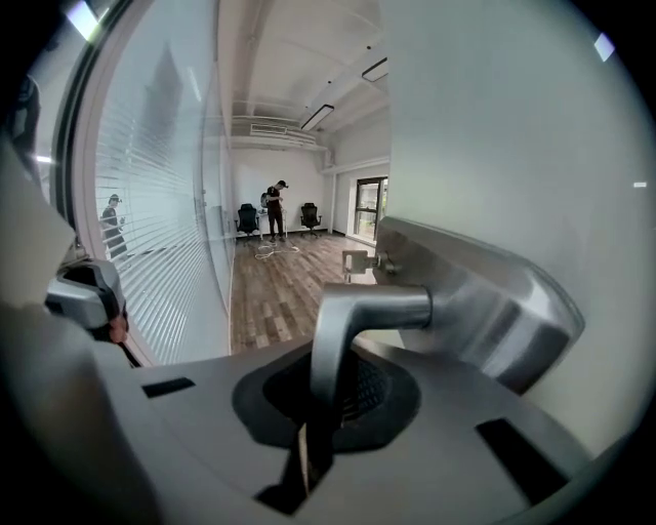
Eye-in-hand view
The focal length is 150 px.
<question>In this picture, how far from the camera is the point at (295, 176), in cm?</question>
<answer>It's roughly 482.2 cm from the lens.</answer>
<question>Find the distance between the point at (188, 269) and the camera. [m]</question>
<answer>Estimated at 0.718 m.</answer>
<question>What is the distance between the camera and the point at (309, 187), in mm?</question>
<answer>Roughly 5149 mm.</answer>
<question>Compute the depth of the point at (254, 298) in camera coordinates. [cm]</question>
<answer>Estimated at 176.8 cm.</answer>
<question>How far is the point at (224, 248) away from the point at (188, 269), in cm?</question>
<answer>Around 155.6 cm, point to point.</answer>
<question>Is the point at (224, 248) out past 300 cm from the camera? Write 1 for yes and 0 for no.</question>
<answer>0</answer>
